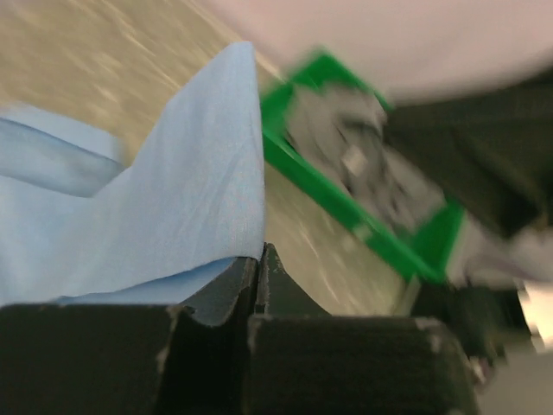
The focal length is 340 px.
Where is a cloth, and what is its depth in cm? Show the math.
Location: (334, 124)
Endpoints: (295, 89), (436, 210)
Size in pixels = √((436 − 295)² + (210 − 89)²) = 186 px
Real size ≈ 31.3 cm
Distance from the camera = focal length × real size / size in pixels = 340 × 31.3 / 186 = 57.2 cm
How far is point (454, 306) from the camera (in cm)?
38.9
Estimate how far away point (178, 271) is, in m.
0.18
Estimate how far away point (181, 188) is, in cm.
17.4
